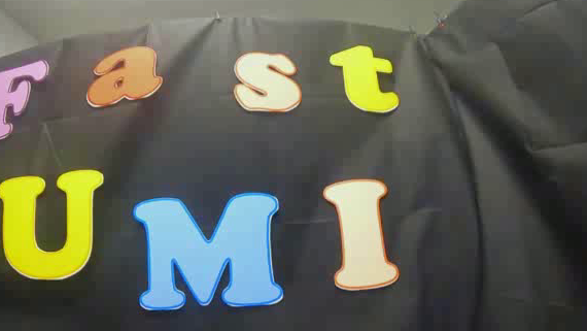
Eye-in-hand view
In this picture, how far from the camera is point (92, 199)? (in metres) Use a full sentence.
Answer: From the viewpoint of this photo, point (92, 199) is 0.793 metres away.
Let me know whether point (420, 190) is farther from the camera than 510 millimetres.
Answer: Yep.
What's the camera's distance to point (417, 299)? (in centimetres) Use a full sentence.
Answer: From the lens, point (417, 299) is about 79.3 centimetres away.
